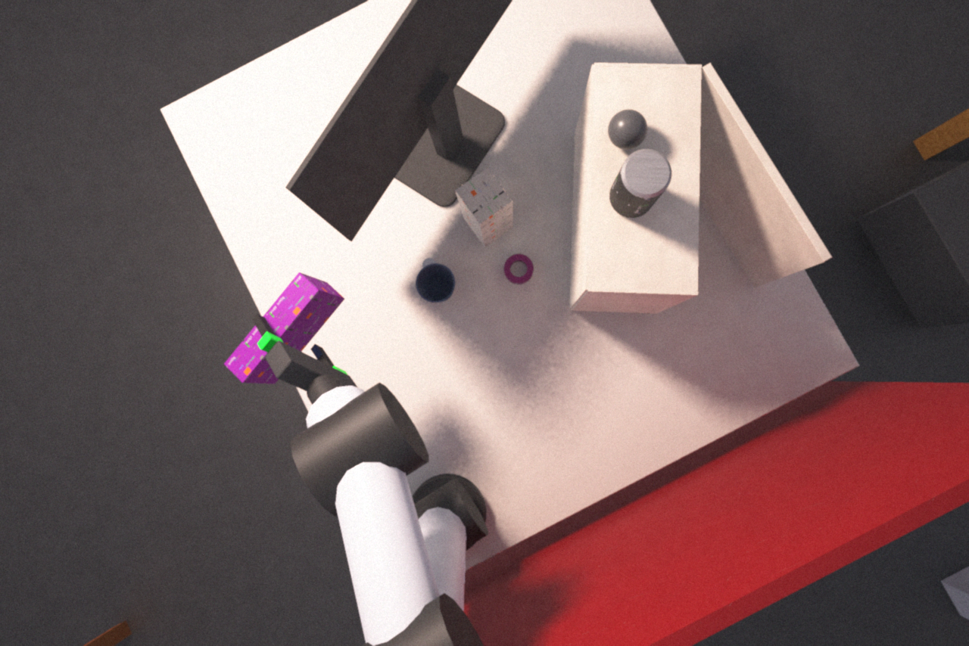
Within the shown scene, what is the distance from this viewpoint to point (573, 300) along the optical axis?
122.2 cm

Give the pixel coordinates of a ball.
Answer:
(627, 129)

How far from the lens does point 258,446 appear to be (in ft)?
7.160

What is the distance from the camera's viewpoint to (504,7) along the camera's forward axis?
1.187m

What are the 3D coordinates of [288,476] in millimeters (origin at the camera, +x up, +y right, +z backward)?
(-484, -620, -2171)

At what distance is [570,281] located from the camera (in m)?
1.307

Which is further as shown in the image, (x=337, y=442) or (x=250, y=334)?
(x=250, y=334)

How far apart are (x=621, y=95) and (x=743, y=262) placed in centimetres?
43.3

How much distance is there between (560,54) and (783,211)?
0.561 metres

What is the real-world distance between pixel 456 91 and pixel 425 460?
816 millimetres

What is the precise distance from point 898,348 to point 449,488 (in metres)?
1.664

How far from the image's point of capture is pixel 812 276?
2.151 m

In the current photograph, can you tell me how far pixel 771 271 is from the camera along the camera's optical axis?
3.879ft

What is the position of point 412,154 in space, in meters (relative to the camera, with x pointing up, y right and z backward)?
(0.326, -0.138, -1.331)

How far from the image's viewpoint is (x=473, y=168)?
4.344ft

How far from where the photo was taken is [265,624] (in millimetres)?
2138

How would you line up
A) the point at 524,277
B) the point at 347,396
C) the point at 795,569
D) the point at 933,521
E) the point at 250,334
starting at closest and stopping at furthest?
1. the point at 795,569
2. the point at 347,396
3. the point at 250,334
4. the point at 524,277
5. the point at 933,521

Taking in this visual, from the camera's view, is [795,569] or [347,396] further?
[347,396]
